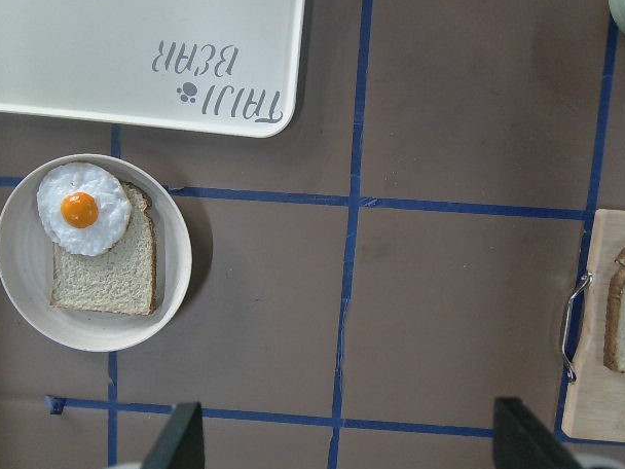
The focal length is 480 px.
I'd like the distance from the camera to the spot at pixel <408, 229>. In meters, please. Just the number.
0.485
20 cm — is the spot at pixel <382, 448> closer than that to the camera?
No.
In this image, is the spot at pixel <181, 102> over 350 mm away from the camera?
Yes.
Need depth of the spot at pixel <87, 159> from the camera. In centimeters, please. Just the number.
46.5
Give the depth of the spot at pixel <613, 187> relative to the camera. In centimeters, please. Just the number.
47.3
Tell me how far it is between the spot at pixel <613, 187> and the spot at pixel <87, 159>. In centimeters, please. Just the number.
51.7
